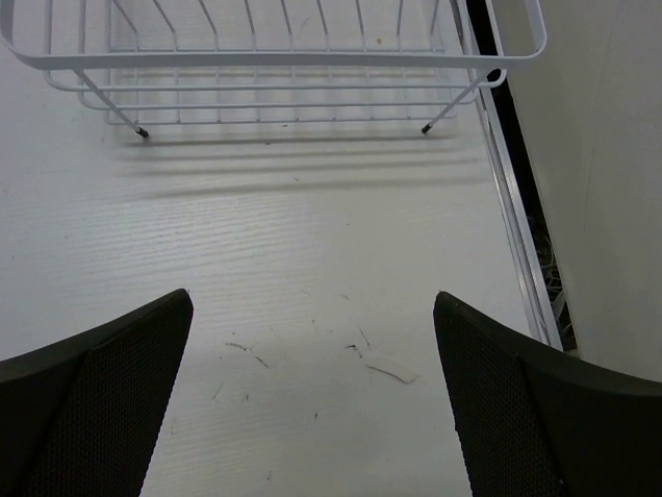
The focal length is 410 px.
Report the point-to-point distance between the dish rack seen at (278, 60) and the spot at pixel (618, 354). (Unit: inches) 13.0 inches
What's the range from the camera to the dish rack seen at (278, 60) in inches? 8.8 inches
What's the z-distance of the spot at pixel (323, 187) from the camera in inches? 13.1 inches
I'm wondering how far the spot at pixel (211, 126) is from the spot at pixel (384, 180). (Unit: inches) 5.8 inches
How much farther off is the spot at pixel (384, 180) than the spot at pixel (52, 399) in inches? 10.5 inches
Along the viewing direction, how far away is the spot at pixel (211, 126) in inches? 13.1 inches
